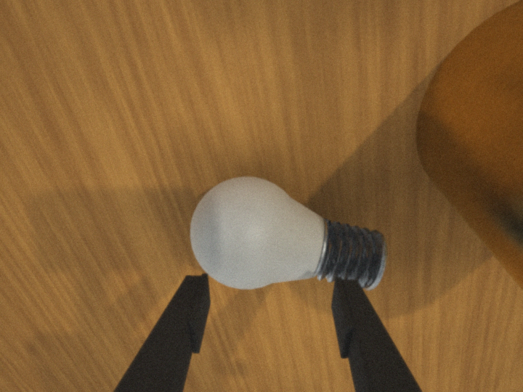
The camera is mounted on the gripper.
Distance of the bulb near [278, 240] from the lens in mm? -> Around 119 millimeters.
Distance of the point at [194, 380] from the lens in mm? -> Around 228 millimeters.
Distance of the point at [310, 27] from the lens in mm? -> Around 121 millimeters.
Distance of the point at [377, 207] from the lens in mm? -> Around 154 millimeters.
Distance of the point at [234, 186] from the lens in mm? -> Around 126 millimeters.
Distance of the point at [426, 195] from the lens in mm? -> Around 149 millimeters.
